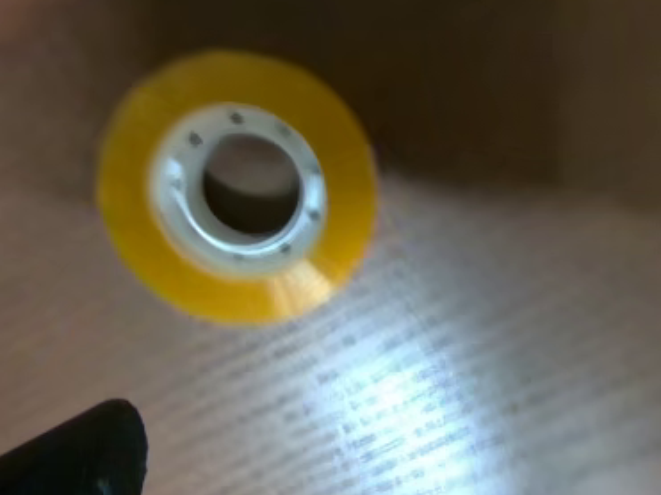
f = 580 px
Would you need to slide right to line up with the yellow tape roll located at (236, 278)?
No.

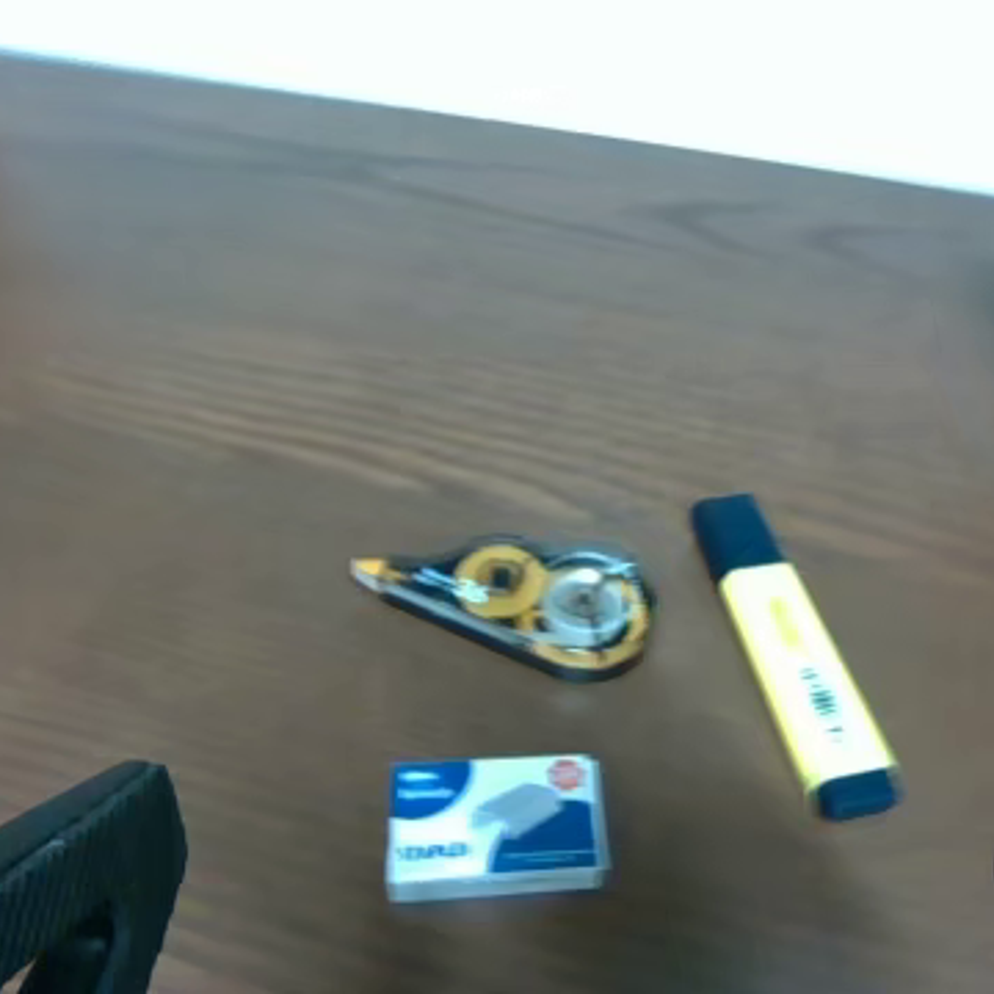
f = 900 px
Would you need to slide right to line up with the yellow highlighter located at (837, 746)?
Yes.

